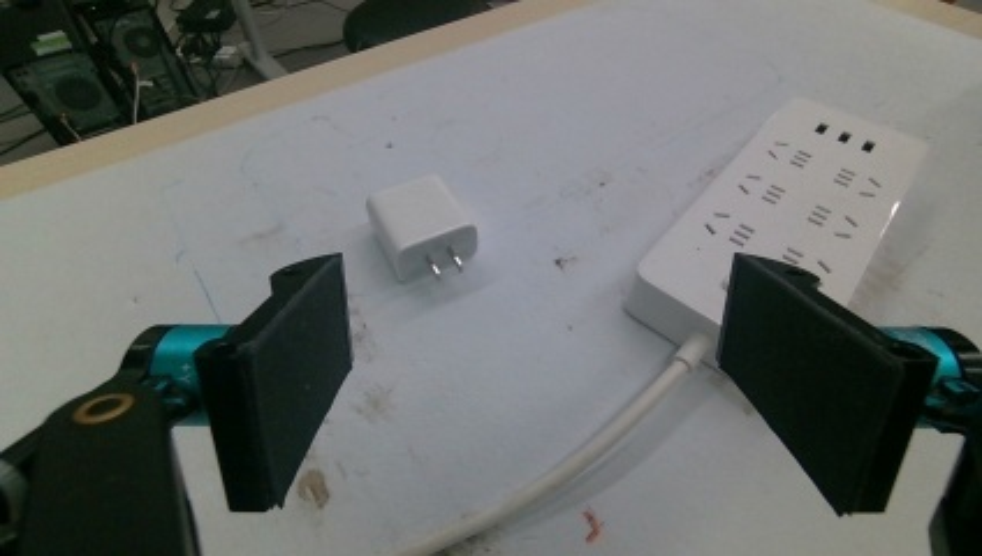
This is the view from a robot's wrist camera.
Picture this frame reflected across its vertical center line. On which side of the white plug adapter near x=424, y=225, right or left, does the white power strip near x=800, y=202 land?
left
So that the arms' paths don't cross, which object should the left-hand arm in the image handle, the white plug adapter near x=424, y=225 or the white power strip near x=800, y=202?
the white plug adapter
